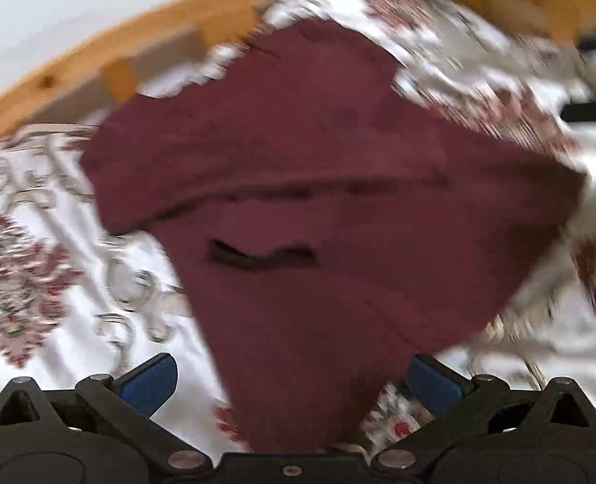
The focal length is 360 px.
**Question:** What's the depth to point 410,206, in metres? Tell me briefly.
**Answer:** The estimated depth of point 410,206 from the camera is 0.292 m.

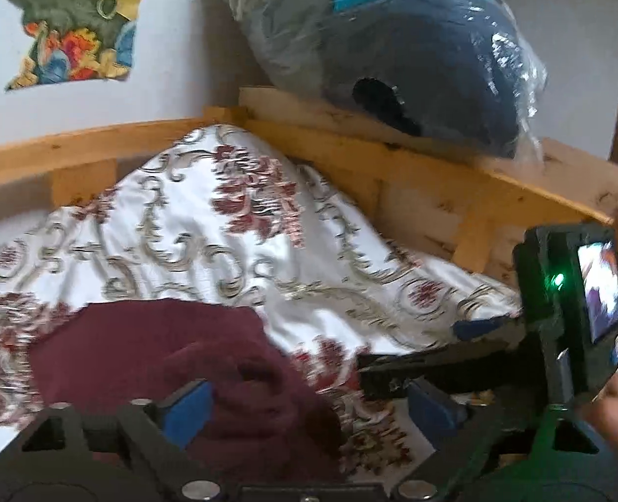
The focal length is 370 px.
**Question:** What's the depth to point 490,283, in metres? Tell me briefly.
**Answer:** The estimated depth of point 490,283 from the camera is 0.467 m.

